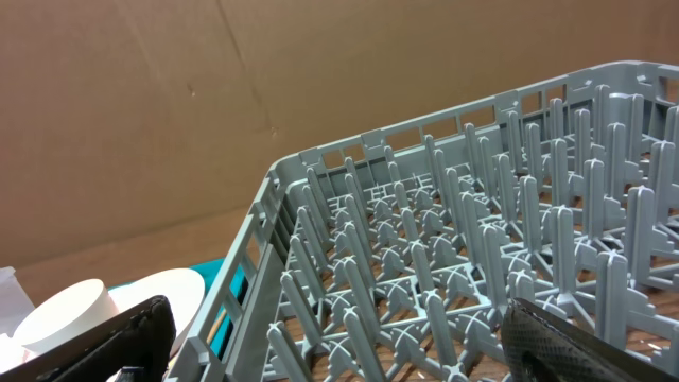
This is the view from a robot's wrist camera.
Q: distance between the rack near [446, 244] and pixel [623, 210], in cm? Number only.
16.9

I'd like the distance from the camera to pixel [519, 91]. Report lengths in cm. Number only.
45.0

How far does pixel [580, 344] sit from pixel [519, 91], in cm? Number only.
45.7

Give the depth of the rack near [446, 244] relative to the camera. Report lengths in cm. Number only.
35.0

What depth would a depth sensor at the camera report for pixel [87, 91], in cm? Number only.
57.5

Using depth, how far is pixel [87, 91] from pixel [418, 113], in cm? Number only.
55.8

